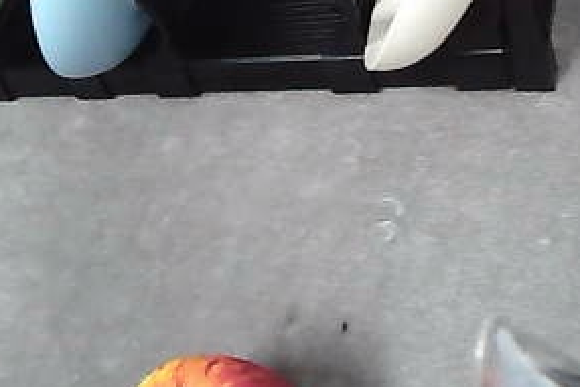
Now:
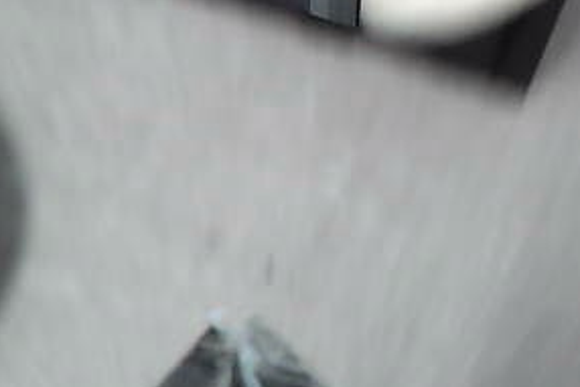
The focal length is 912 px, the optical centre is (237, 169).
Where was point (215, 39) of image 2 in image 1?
[264, 131]
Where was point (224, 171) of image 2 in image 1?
[291, 248]
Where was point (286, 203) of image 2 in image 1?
[351, 261]
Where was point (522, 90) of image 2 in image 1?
[545, 83]
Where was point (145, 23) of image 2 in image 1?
[204, 137]
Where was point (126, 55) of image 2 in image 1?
[194, 171]
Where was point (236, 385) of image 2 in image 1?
on the gripper
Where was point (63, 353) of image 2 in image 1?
out of view
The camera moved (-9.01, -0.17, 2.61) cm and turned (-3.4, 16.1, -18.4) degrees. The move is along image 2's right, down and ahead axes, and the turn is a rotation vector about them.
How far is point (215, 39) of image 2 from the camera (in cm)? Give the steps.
Match in image 1: (264, 131)
Lens distortion: small
Corrected for the turn = (264, 131) rotated by (3.4, -16.1, 18.4) degrees = (27, 44)
Shift in x = 27 - 215 = -188 px
Pixels from centre = 27 - 237 = -210 px
Depth = (focal length * move right - pixels from centre * move ahead) / shift = (912 * (-9.01) - (-210) * 2.61) / (-188) = (-8217.12 - (-548.1)) / (-188) = -7669.02 / (-188) = 40.8 cm
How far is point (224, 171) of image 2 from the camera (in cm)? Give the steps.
Match in image 1: (291, 248)
Lens distortion: small
Corrected for the turn = (291, 248) rotated by (3.4, -16.1, 18.4) degrees = (16, 167)
Shift in x = 16 - 224 = -208 px
Pixels from centre = 16 - 237 = -221 px
Depth = (focal length * move right - pixels from centre * move ahead) / shift = (912 * (-9.01) - (-221) * 2.61) / (-208) = (-8217.12 - (-576.81)) / (-208) = -7640.31 / (-208) = 36.7 cm
